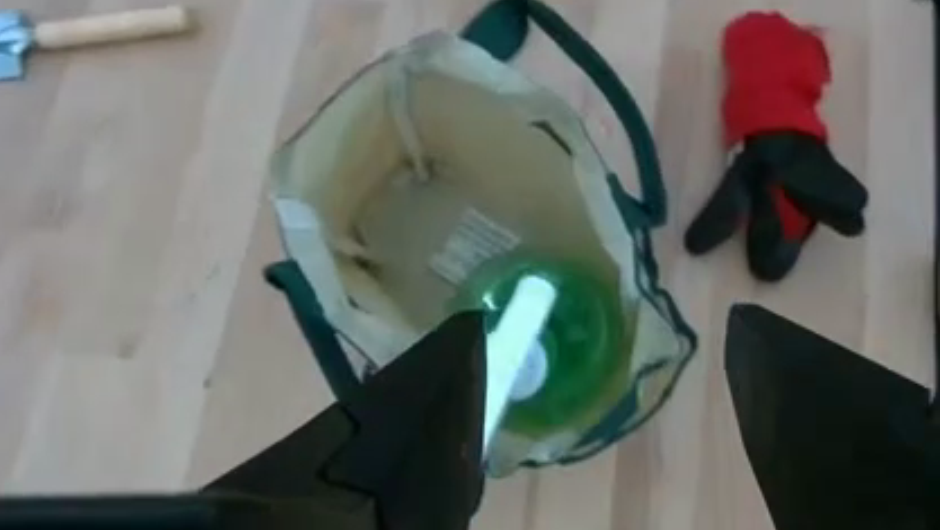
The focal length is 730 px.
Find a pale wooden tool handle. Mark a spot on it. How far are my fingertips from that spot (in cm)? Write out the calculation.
Where the fingertips would meet: at (600, 332), depth: about 11.0 cm
Pale wooden tool handle: at (138, 25), depth: about 46.2 cm
Ahead = object depth - fingertip depth = 46.2 - 11.0 = 35.2 cm
Right of the fingertips: about -26.2 cm
Down from the fingertips: about -13.3 cm
Distance = sqrt(ahead^2 + right^2 + down^2) = sqrt(35.2^2 + (-26.2)^2 + (-13.3)^2) = 45.9 cm
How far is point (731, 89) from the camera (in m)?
0.436
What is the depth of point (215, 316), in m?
0.422
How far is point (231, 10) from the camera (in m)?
0.481
